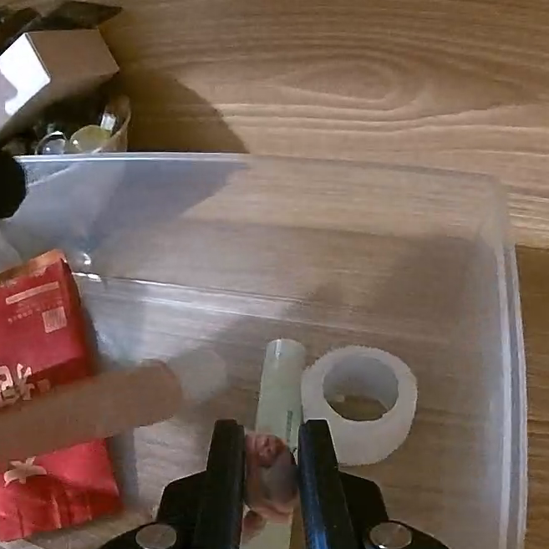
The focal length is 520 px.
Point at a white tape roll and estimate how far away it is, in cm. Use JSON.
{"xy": [361, 395], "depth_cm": 18.1}
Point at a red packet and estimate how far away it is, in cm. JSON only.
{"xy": [31, 358], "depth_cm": 20.7}
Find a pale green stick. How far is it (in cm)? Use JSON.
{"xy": [277, 399], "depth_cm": 18.4}
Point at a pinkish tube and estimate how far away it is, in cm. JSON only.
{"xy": [40, 424], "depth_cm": 18.9}
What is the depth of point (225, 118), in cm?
30.2
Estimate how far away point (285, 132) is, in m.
0.299
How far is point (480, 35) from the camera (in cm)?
22.2
